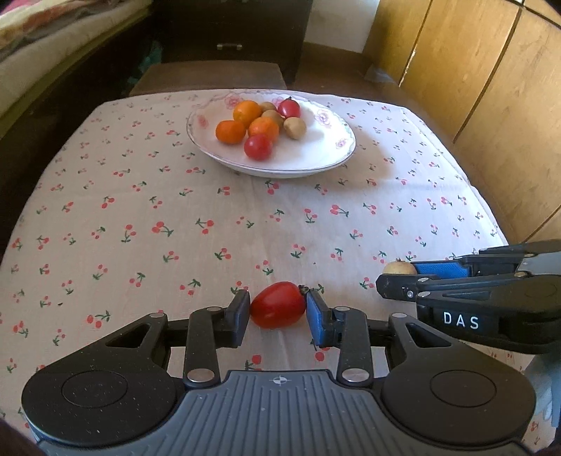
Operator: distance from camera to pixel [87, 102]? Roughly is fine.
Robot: Estimated at 0.35 metres.
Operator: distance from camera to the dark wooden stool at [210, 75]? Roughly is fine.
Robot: Estimated at 0.41 metres.
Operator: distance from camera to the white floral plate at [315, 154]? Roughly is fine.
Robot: Estimated at 0.29 metres.
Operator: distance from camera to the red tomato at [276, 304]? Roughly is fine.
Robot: Estimated at 0.15 metres.
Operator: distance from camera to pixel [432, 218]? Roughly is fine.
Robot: Estimated at 0.27 metres.
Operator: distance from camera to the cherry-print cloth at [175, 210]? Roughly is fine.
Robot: Estimated at 0.22 metres.
